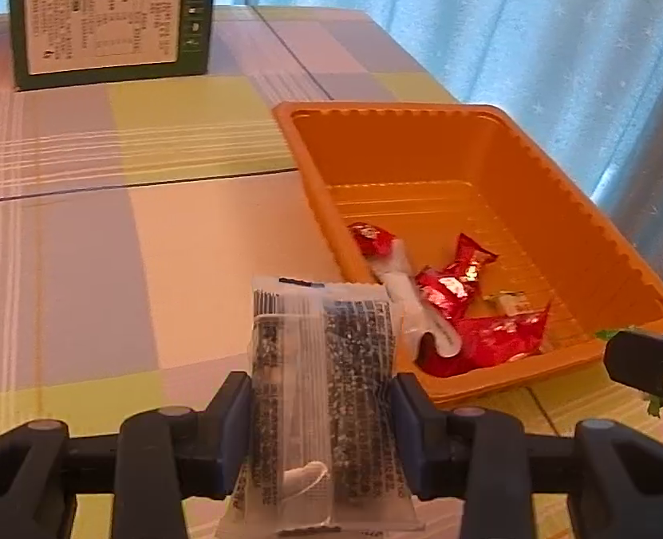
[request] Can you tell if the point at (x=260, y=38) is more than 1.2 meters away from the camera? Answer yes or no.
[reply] no
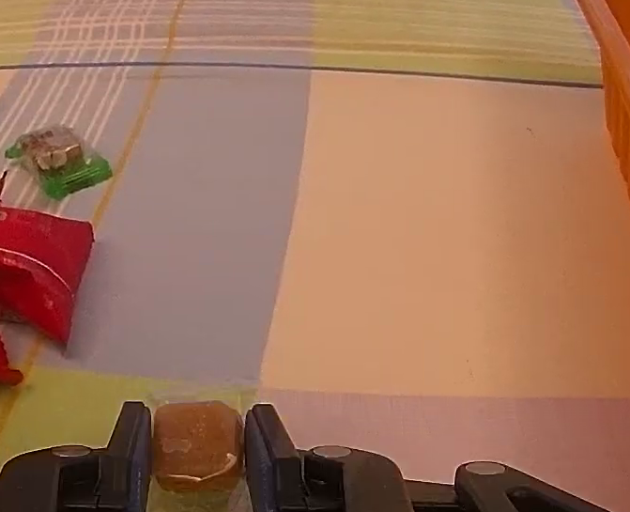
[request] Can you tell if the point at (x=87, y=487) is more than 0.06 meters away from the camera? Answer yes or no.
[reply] yes
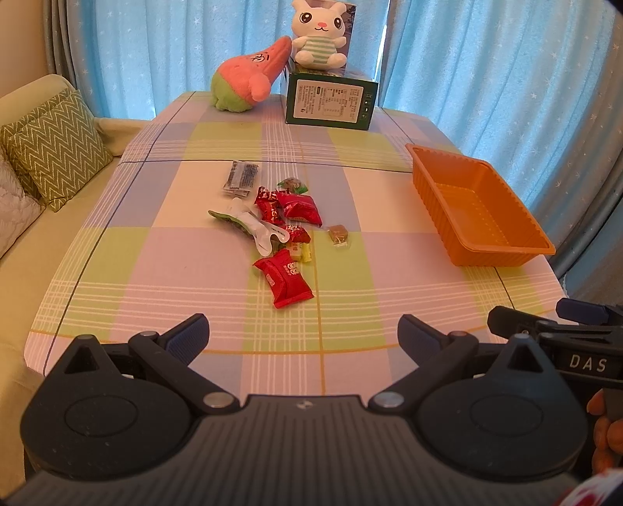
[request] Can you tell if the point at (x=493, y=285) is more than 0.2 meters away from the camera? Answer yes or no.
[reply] yes
